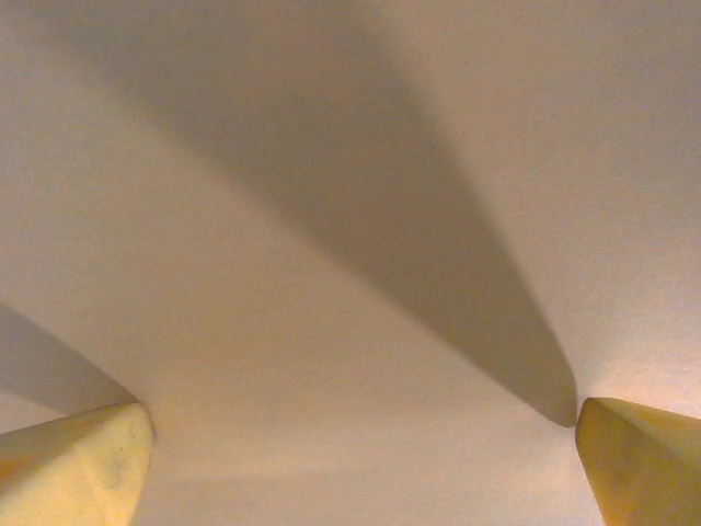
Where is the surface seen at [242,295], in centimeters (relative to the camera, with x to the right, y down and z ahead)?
(-2.2, 0.6, 8.2)

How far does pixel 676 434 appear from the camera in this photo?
2.82 inches

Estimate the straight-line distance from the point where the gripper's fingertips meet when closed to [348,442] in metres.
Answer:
0.006

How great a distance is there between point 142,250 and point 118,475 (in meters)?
0.044

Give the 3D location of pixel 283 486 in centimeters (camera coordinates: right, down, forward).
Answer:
(-1.7, 5.2, 10.0)

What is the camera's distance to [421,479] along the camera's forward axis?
0.099 m

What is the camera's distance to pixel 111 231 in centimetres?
7.8

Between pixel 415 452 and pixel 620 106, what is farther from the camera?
pixel 415 452

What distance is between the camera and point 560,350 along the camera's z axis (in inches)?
3.40

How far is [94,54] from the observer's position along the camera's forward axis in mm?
67

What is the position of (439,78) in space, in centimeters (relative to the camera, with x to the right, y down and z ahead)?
(1.3, -2.9, 6.8)

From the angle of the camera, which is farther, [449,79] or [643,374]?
[643,374]

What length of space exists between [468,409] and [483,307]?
24 mm

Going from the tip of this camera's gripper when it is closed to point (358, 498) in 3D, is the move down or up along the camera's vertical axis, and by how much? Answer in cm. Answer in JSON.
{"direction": "down", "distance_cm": 2.1}

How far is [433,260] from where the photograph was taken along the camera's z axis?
0.079m

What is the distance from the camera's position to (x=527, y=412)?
0.092 metres

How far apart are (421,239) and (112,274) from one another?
0.058 meters

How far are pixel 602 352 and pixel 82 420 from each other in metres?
0.103

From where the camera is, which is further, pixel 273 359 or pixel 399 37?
pixel 273 359

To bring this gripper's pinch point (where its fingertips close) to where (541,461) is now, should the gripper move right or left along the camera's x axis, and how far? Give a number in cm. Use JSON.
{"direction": "right", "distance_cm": 4.1}

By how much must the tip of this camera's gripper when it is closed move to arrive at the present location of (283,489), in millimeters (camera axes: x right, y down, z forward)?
(-18, 18, 8)

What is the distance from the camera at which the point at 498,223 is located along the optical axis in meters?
0.077

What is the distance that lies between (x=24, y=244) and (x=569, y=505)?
13.1 centimetres

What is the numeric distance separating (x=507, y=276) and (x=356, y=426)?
0.150 ft

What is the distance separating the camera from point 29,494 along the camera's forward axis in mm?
62
